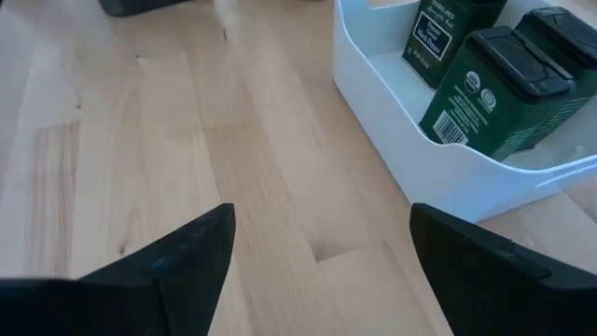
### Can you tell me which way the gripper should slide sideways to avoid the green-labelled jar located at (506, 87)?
left

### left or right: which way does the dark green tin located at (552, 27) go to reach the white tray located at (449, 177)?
left

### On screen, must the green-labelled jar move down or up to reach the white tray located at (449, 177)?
down

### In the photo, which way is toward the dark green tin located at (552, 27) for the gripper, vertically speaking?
up

